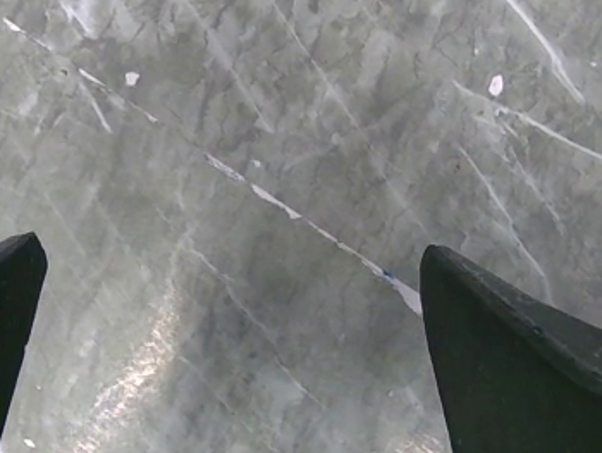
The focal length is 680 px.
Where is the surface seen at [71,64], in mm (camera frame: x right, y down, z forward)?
(-92, -65, 261)

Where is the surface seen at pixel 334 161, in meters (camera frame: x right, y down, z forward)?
(0.012, -0.025, 0.257)

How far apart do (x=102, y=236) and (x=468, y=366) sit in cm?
16.7

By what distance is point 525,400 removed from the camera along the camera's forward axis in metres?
0.10

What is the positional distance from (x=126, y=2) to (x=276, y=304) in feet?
0.44

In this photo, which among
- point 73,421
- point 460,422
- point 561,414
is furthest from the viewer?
point 73,421

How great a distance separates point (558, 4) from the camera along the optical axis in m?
0.26

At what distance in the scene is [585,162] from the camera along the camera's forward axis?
0.26 metres

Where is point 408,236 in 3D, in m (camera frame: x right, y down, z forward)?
(0.039, 0.004, 0.254)

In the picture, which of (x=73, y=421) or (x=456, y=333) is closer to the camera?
(x=456, y=333)

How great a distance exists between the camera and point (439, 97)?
0.26 m

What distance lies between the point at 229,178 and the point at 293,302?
52 millimetres

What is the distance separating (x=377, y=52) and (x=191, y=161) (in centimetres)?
8.4

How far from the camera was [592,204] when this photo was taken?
25.5 cm

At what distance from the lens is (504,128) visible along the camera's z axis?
25.8cm

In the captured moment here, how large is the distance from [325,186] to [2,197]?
0.13 meters

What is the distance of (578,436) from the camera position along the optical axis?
0.285 ft

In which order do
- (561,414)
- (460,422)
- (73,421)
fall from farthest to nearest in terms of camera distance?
1. (73,421)
2. (460,422)
3. (561,414)

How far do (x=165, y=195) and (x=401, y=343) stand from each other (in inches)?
4.06

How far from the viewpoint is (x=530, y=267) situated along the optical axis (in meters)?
0.25

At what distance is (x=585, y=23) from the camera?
0.862 feet

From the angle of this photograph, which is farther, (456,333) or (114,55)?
(114,55)
